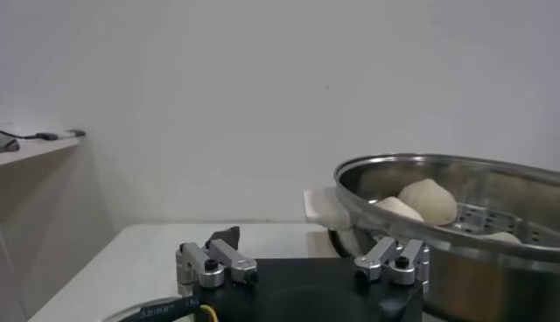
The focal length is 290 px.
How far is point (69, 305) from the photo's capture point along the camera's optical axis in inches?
16.88

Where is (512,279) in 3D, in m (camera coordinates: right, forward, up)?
(0.155, 0.191, -0.078)

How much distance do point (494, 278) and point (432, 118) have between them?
53.6cm

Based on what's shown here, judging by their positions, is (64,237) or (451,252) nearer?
(451,252)

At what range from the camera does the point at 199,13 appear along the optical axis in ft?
1.937

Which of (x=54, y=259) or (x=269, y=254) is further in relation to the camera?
(x=54, y=259)

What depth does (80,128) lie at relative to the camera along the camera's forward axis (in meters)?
0.640

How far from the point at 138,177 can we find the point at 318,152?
0.425m

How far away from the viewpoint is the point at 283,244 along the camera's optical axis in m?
0.602

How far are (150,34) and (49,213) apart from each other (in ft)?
1.611

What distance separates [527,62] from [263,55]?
0.586 m

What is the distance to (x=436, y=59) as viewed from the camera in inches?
24.63

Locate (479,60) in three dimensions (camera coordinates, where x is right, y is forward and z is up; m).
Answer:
(0.436, 0.629, 0.227)

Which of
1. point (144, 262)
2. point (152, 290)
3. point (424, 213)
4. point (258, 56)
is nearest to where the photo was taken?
point (424, 213)

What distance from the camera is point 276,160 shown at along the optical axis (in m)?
0.670

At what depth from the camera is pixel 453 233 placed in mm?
201

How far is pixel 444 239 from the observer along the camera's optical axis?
0.205 m

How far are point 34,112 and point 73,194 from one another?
19.9 centimetres

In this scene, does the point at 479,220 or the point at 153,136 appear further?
the point at 153,136

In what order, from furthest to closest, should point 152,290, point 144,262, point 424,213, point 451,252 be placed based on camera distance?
point 144,262 → point 152,290 → point 424,213 → point 451,252

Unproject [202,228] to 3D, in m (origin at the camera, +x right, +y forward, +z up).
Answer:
(-0.187, 0.668, -0.151)

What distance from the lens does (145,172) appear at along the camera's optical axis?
0.668m

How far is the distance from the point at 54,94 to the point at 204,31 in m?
0.357
